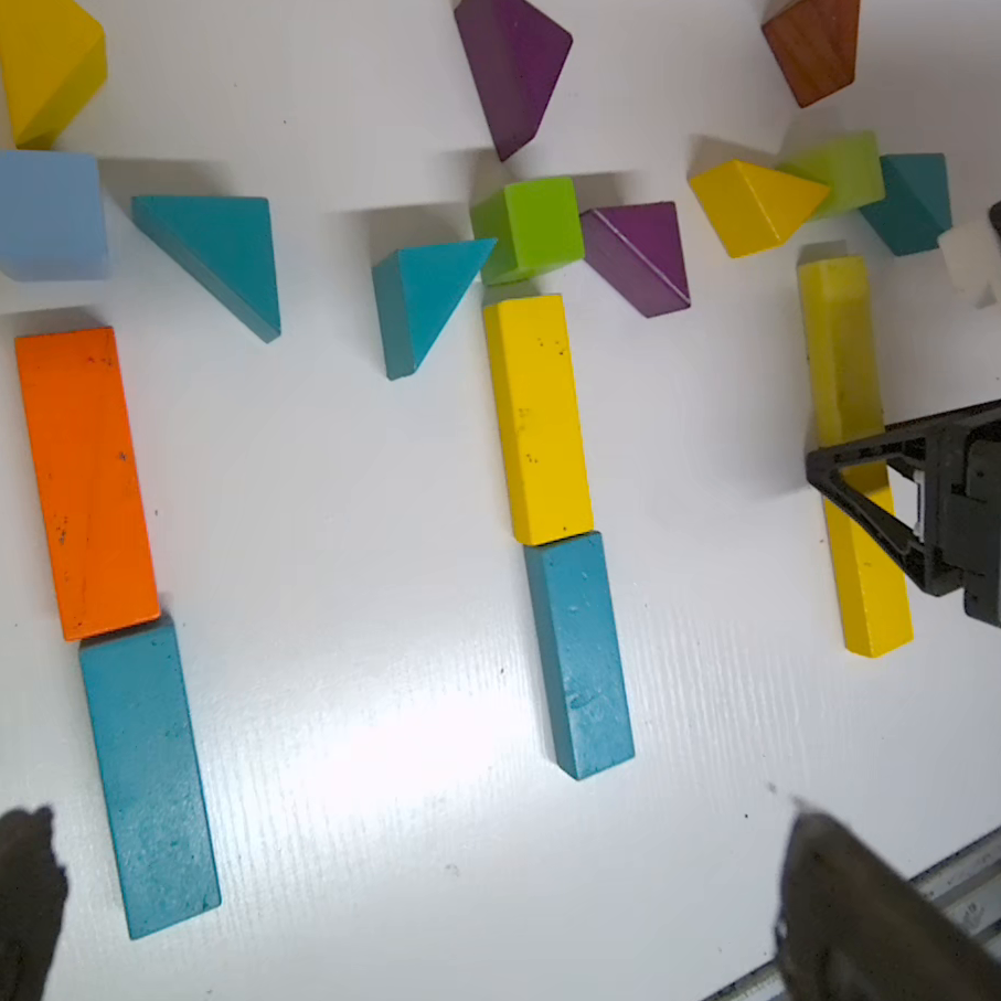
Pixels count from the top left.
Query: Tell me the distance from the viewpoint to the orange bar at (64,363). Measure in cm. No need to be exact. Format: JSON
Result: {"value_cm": 23}
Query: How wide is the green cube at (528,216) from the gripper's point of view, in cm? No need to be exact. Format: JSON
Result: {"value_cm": 3}
